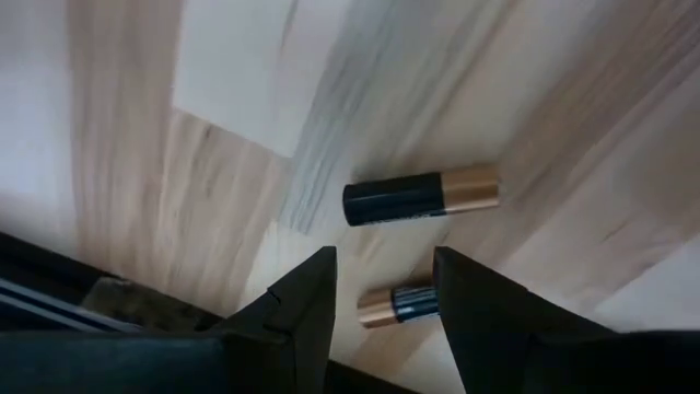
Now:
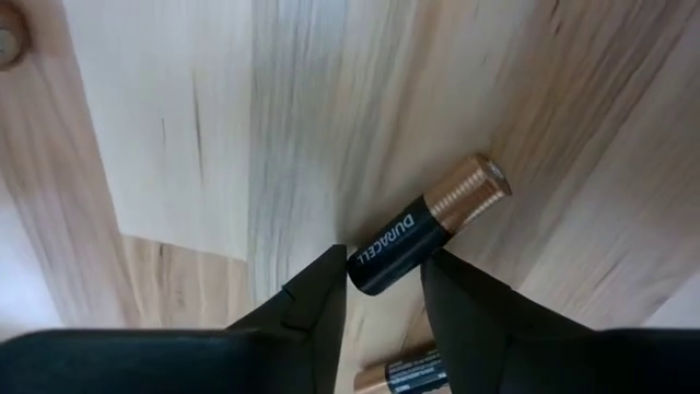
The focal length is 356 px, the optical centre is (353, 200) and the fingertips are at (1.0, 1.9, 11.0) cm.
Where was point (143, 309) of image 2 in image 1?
[167, 192]
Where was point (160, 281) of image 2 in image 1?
[195, 165]
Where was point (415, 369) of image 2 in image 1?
[421, 294]
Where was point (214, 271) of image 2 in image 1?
[255, 164]
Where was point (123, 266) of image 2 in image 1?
[161, 145]
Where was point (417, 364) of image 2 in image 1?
[424, 290]
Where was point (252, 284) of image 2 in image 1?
[288, 184]
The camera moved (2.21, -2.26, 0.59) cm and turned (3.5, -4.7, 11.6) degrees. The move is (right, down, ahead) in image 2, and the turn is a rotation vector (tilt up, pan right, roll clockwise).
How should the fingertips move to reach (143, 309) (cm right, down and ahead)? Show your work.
In image 1: (167, 192)
Lens distortion: small
Corrected for the turn = (167, 192) rotated by (-3.5, 4.7, -11.6) degrees = (206, 247)
Disparity in x = 206 − 143 = 63 px
Pixels from centre = 206 − 353 = -147 px
Depth = (focal length × move right − pixels from centre × move ahead) ÷ disparity = (356 × 2.21 − (-147) × 0.59) ÷ 63 = (786.76 − (-86.73)) ÷ 63 = 873.49 ÷ 63 = 13.9 cm
Right of the camera = (x − centre x) × depth ÷ focal length = (143 − 353) × 13.9 ÷ 356 = -8.2 cm
Down from the camera = (y − centre y) × depth ÷ focal length = (309 − 200) × 13.9 ÷ 356 = 4.3 cm
From the fingertips = (right, down, depth) − fingertips = (-8.2, 4.3, 13.9) − (1.0, 1.9, 11.0) = (-9.2, 2.4, 2.9) cm
Between the fingers? no
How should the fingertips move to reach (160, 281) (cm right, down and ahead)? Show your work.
In image 1: (195, 165)
Lens distortion: small
Corrected for the turn = (195, 165) rotated by (-3.5, 4.7, -11.6) degrees = (227, 216)
Disparity in x = 227 − 160 = 67 px
Pixels from centre = 227 − 353 = -126 px
Depth = (focal length × move right − pixels from centre × move ahead) ÷ disparity = (356 × 2.21 − (-126) × 0.59) ÷ 67 = (786.76 − (-74.34)) ÷ 67 = 861.1 ÷ 67 = 12.9 cm
Right of the camera = (x − centre x) × depth ÷ focal length = (160 − 353) × 12.9 ÷ 356 = -7.0 cm
Down from the camera = (y − centre y) × depth ÷ focal length = (281 − 200) × 12.9 ÷ 356 = 2.9 cm
From the fingertips = (right, down, depth) − fingertips = (-7.0, 2.9, 12.9) − (1.0, 1.9, 11.0) = (-8.0, 1.0, 1.9) cm
Between the fingers? no
